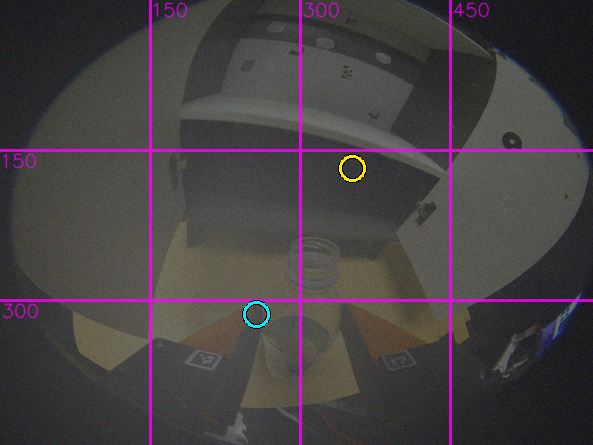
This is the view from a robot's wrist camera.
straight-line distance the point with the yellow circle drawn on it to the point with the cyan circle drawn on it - 0.54 m
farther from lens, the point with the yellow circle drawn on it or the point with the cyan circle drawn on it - The point with the yellow circle drawn on it
